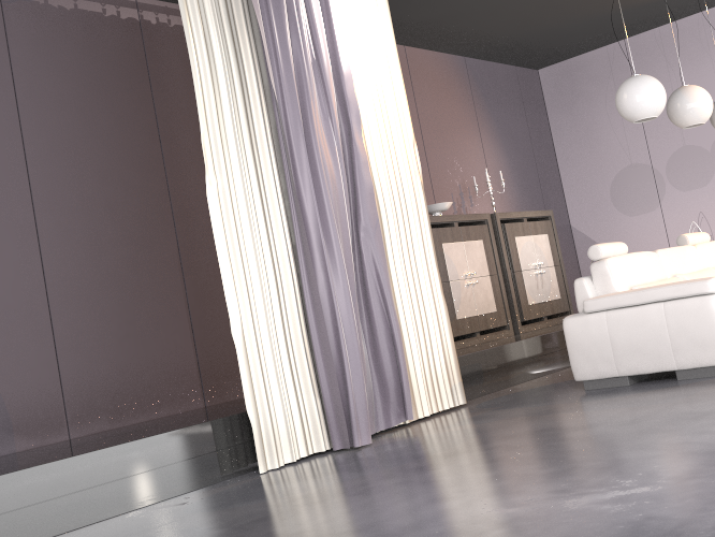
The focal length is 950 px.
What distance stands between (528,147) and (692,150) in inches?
62.7

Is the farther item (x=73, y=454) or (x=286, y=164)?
(x=286, y=164)

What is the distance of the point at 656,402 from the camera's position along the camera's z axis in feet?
15.4

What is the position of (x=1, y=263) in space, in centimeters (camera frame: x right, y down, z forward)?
(-192, -3, 506)

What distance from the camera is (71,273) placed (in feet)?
17.7

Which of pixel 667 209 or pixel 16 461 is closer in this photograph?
pixel 16 461

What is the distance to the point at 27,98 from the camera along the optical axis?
17.6 ft

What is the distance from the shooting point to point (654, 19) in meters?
9.24

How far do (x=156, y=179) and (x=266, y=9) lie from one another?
144cm

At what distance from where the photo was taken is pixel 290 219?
5.17 meters

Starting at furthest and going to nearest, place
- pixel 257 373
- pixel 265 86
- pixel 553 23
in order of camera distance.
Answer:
pixel 553 23 > pixel 265 86 > pixel 257 373

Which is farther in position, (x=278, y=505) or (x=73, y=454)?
(x=73, y=454)

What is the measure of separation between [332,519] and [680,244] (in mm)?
4823

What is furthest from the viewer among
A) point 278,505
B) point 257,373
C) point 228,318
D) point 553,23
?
point 553,23

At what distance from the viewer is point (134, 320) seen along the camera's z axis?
5668 millimetres

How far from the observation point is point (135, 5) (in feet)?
20.1

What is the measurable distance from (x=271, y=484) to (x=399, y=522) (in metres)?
1.38

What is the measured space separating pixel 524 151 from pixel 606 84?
113 centimetres

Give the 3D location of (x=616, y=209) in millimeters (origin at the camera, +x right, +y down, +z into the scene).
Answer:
(2689, -610, 9961)

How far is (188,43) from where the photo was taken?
4801mm

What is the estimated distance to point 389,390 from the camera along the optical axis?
5.38m

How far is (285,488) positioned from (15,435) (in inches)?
67.2

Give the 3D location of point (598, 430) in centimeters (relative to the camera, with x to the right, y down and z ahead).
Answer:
(103, 69, 414)
